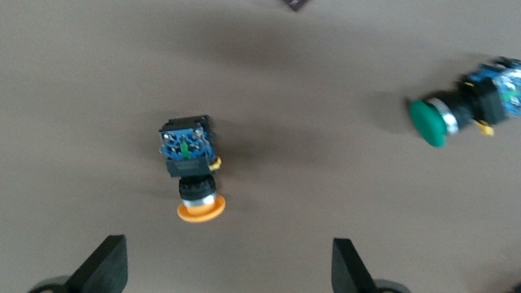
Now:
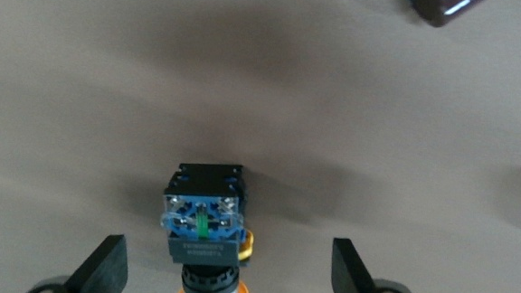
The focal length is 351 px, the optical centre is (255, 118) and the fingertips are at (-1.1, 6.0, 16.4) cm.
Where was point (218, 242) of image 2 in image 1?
[195, 158]
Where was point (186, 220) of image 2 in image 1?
[174, 147]
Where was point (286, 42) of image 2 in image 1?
[221, 33]
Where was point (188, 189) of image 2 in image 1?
[173, 127]
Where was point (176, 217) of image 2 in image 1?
[168, 146]
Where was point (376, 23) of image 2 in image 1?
[268, 14]
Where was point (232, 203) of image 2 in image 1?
[200, 133]
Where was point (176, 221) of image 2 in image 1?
[169, 148]
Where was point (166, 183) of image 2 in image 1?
[159, 127]
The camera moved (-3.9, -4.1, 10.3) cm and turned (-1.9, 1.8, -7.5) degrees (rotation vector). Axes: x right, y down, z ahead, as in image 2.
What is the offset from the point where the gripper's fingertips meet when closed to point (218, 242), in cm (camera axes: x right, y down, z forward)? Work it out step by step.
In image 1: (195, 158)
Lens distortion: small
Corrected for the turn = (195, 158) rotated by (1.9, -1.8, 7.5) degrees = (180, 138)
Parallax in y = 138 - 242 = -104 px
Pixels from centre = 138 - 118 = 20 px
Depth = (focal length × move down - pixels from centre × move ahead) / parallax = (351 × (-4.1) - 20 × 10.3) / (-104) = (-1439.1 - 206) / (-104) = -1645.1 / (-104) = 15.8 cm
Right of the camera = (x - centre x) × depth / focal length = (218 - 255) × 15.8 / 351 = -1.7 cm
Down from the camera = (y - centre y) × depth / focal length = (242 - 118) × 15.8 / 351 = 5.6 cm
Offset = (right, down, depth) - fingertips = (-1.7, 5.6, 15.8) - (-1.1, 6.0, 16.4) = (-0.6, -0.4, -0.6) cm
Between the fingers? yes
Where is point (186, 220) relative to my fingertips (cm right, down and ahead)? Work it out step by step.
In image 1: (174, 147)
Lens distortion: small
Corrected for the turn = (174, 147) rotated by (1.9, -1.8, 7.5) degrees = (160, 124)
Parallax in y = 124 - 220 = -96 px
Pixels from centre = 124 - 118 = 6 px
Depth = (focal length × move down - pixels from centre × move ahead) / parallax = (351 × (-4.1) - 6 × 10.3) / (-96) = (-1439.1 - 61.8) / (-96) = -1500.9 / (-96) = 15.6 cm
Right of the camera = (x - centre x) × depth / focal length = (186 - 255) × 15.6 / 351 = -3.1 cm
Down from the camera = (y - centre y) × depth / focal length = (220 - 118) × 15.6 / 351 = 4.5 cm
Offset = (right, down, depth) - fingertips = (-3.1, 4.5, 15.6) - (-1.1, 6.0, 16.4) = (-2.0, -1.5, -0.8) cm
Between the fingers? maybe
